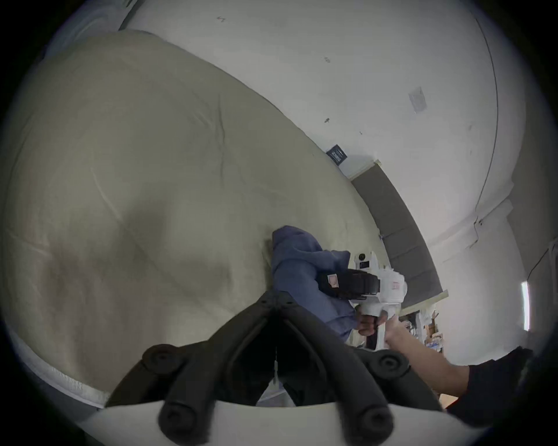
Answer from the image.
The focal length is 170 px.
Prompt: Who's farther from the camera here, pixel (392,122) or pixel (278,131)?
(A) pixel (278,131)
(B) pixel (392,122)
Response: B

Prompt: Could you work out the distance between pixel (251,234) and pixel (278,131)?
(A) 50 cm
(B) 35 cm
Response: A

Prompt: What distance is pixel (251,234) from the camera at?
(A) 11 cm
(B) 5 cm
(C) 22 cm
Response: C

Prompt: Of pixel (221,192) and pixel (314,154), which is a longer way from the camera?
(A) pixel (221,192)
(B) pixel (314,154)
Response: B

